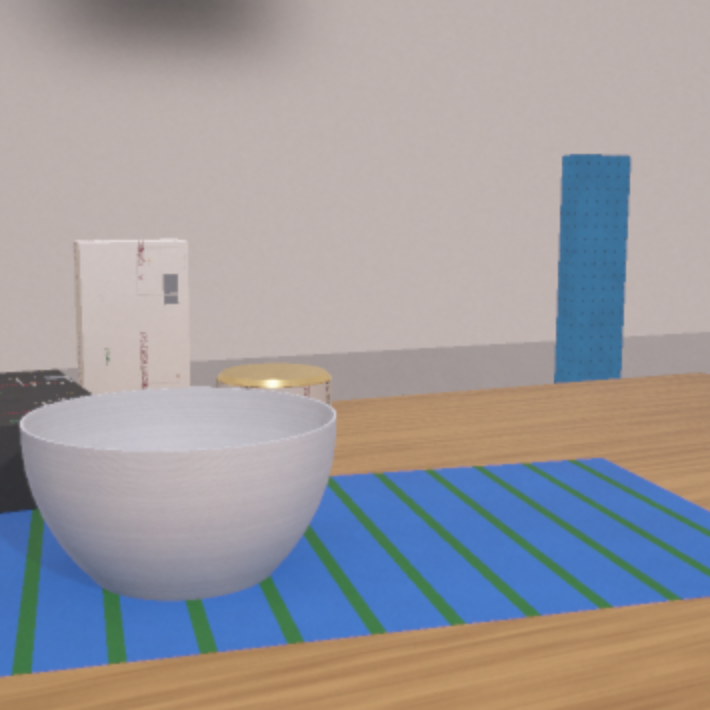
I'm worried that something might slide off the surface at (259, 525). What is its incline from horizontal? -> Approx. 70°
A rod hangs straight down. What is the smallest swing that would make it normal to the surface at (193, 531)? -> Approx. 71°
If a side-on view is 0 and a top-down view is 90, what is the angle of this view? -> Approx. 8°
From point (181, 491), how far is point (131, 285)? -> Approx. 36.6 cm
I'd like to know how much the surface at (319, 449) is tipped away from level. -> Approx. 86°
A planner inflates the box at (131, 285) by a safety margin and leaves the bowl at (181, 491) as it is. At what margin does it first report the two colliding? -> Approx. 22.9 cm
